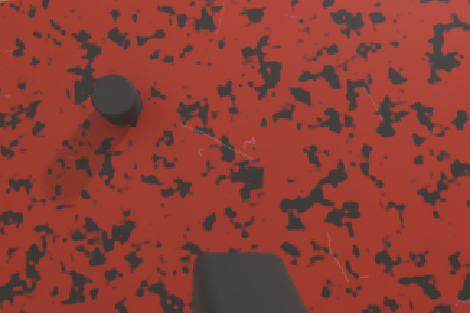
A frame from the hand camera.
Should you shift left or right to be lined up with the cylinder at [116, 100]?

left

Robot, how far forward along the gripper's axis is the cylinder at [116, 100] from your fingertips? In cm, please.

26.5

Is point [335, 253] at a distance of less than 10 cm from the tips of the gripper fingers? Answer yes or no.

no

